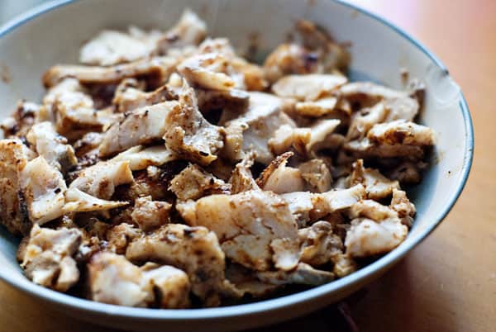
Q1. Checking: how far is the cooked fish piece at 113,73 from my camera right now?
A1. 38.0 cm

